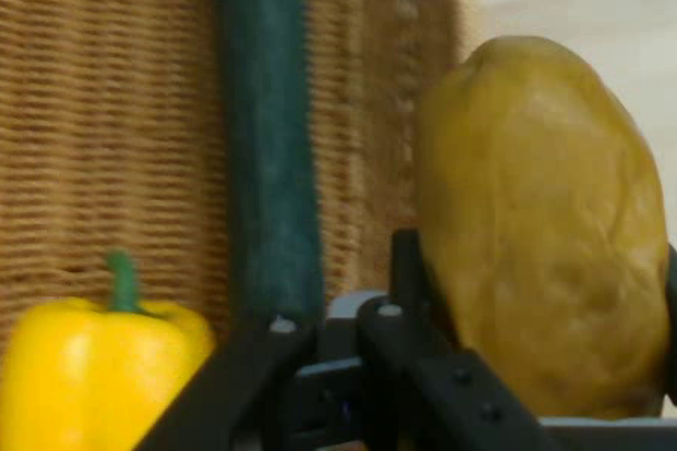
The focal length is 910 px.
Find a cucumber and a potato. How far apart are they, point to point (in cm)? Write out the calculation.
Cucumber: at (261, 53), depth ≈ 34.8 cm
Potato: at (542, 217), depth ≈ 14.8 cm
Gap across the image ≈ 8.0 cm
Depth gap = 34.8 − 14.8 = 20.0 cm
Distance = √(gap across the image² + depth gap²) = √(8.0² + 20.0²) = 21.5 cm
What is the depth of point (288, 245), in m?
0.331
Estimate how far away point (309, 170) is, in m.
0.347
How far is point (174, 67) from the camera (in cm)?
39.3
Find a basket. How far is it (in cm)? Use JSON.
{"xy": [58, 53], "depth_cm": 39.8}
